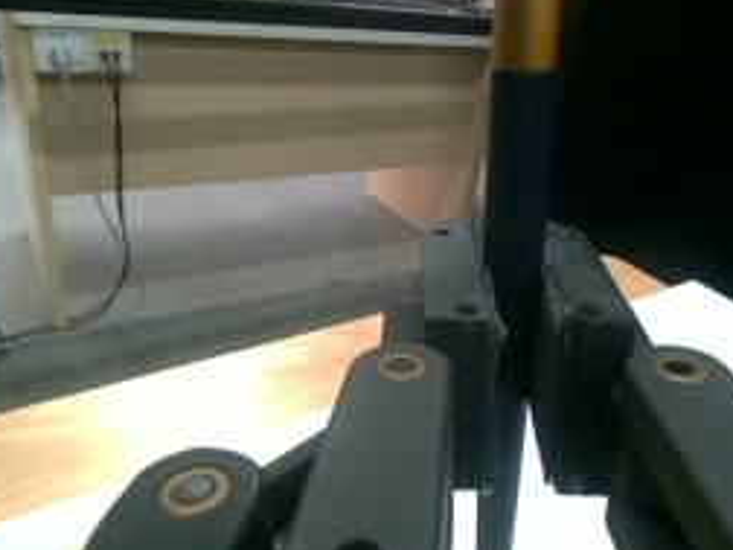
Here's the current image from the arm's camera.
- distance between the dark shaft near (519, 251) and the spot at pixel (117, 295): 1.76m
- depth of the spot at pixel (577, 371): 0.08m
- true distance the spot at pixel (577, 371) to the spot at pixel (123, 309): 1.71m
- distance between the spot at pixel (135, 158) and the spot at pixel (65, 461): 1.19m
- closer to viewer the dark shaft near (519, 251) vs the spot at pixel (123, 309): the dark shaft near (519, 251)
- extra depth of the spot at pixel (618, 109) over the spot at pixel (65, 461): 0.88m
